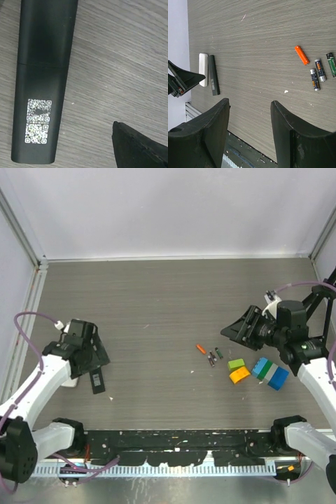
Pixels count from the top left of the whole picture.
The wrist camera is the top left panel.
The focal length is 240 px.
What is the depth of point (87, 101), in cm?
21.0
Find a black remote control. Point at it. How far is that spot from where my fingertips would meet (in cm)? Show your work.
Where the fingertips would meet: at (52, 127), depth: about 14.9 cm
Black remote control: at (44, 64), depth: about 17.8 cm
Ahead = object depth - fingertip depth = 17.8 - 14.9 = 2.9 cm
Right of the fingertips: about -0.6 cm
Down from the fingertips: about -4.3 cm
Straight-line distance = sqrt(ahead^2 + right^2 + down^2) = sqrt(2.9^2 + (-0.6)^2 + (-4.3)^2) = 5.2 cm
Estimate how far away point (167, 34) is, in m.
0.194
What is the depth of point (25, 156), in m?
0.207
